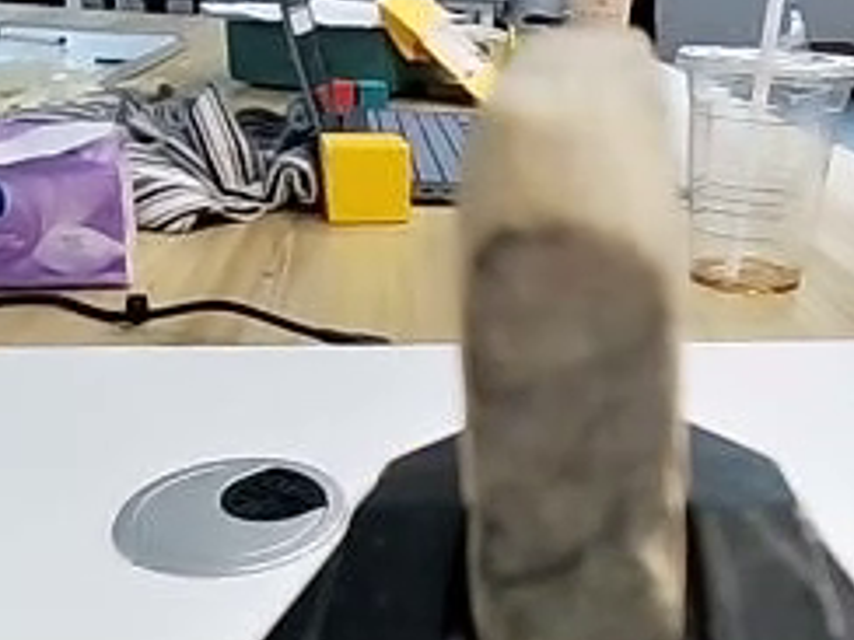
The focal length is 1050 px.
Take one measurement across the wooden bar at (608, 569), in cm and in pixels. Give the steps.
Real size ≈ 1.3 cm
Endpoints: (471, 571), (685, 569)
Apparent size = √((685 − 471)² + (571 − 569)²) = 214 px
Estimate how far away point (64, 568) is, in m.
0.218
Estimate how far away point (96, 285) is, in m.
0.416
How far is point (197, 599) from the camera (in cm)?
21.3
